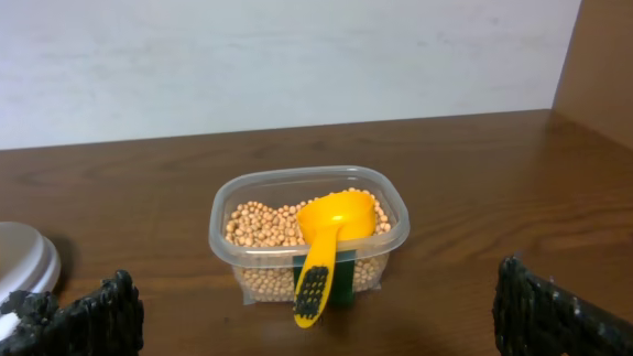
Input: What's the z-distance of the stiff scoop at 338,218 from the camera in centimeters?
Output: 27.8
Input: How far off is pixel 333,95 from whoever took this picture in centimeters?
Output: 60.8
Input: For this image, determine the depth of pixel 429,157. Report lengths in centimeters.
Output: 52.8
Input: Distance to pixel 315,44 exceeds distance to pixel 589,270 by how much in centimeters?
Output: 23.0
Input: What depth would a depth sensor at the camera report for pixel 484,15 in centimeters?
Output: 58.4
Input: Find the real distance, not the image one, between pixel 429,157 and the stiff scoop at 338,218. Report lengths in centimeters.
Output: 29.8
